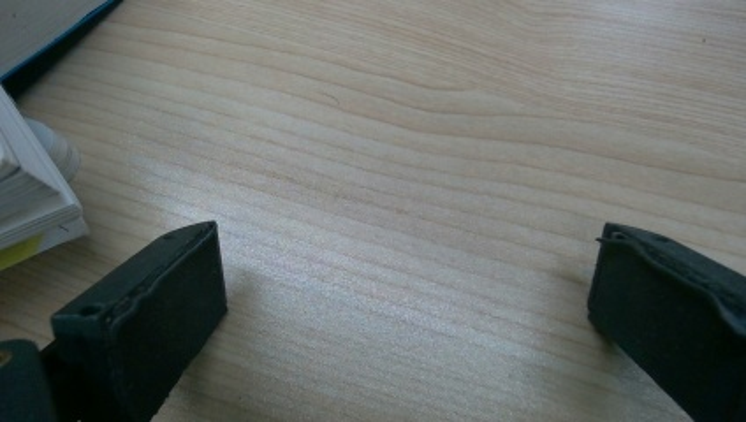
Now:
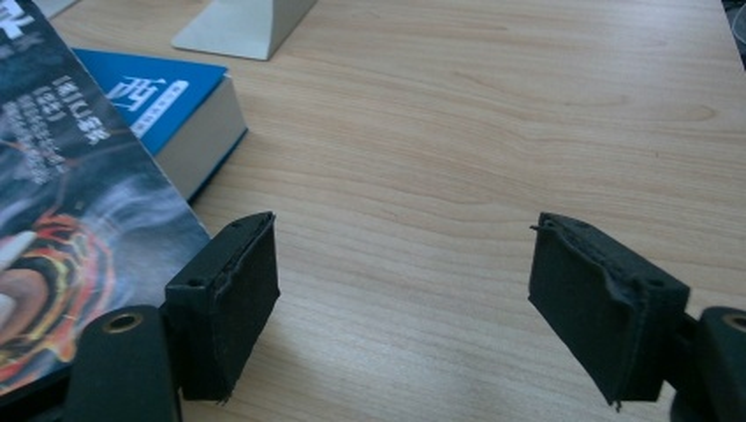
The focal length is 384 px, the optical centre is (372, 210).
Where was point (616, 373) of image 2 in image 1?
on the gripper
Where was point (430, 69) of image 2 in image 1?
out of view
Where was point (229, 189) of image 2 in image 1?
[105, 54]
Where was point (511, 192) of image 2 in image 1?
[501, 78]
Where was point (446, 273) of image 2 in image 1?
[400, 179]
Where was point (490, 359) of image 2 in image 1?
[451, 300]
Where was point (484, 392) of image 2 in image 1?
[439, 347]
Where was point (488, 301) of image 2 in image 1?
[456, 220]
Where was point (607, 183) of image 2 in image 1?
[634, 74]
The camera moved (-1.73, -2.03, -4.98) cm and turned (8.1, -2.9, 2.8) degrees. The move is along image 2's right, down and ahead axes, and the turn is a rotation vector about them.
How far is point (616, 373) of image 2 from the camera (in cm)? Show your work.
In image 1: it moves with the camera, so can't triangulate
Depth ≈ 6.7 cm
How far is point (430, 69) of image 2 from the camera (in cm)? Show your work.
In image 1: out of view, so can't triangulate
Depth ≈ 24.1 cm
